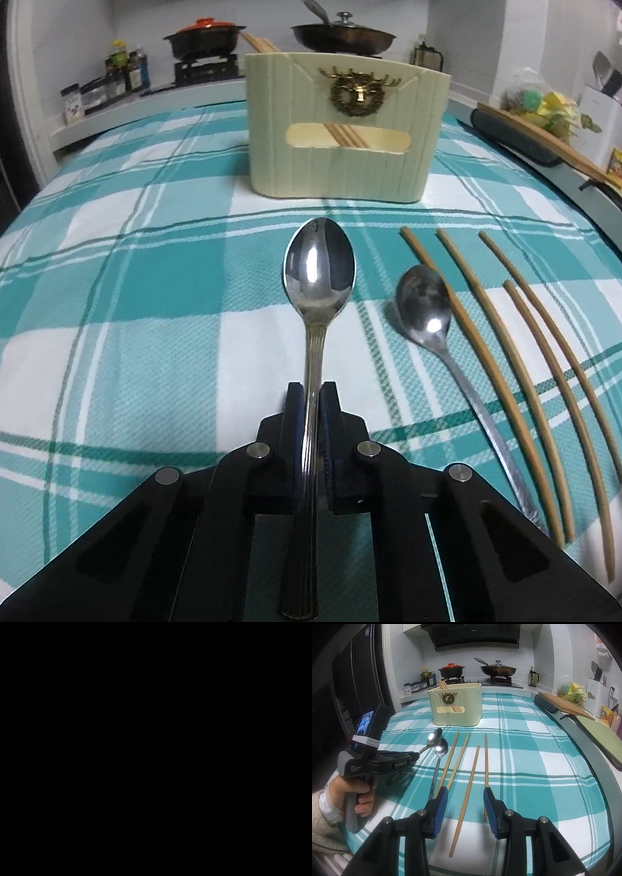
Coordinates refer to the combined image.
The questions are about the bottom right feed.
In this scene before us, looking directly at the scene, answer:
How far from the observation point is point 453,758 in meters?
0.254

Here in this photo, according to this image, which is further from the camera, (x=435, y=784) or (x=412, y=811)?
(x=435, y=784)

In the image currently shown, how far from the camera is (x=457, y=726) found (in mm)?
371

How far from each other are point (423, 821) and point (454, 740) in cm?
25.0

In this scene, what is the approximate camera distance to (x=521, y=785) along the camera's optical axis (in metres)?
0.185

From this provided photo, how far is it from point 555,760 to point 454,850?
0.265 metres

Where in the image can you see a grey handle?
(350, 813)

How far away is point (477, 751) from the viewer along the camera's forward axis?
0.264m

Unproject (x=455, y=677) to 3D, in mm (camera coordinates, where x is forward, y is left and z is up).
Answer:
(888, 89, 728)

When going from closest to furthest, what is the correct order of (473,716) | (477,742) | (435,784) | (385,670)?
(435,784)
(477,742)
(473,716)
(385,670)

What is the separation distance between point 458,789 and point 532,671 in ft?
4.238

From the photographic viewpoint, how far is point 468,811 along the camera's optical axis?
0.528 ft

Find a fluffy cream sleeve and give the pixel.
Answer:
[323, 825]

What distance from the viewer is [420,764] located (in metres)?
0.247

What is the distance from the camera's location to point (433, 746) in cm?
28.8

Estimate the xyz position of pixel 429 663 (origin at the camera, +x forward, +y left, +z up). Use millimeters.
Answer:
(1025, 412, 1108)

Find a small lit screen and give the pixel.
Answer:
(363, 725)

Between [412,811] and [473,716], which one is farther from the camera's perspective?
[473,716]

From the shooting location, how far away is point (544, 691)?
0.670 metres

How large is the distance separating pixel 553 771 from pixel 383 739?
1.740ft
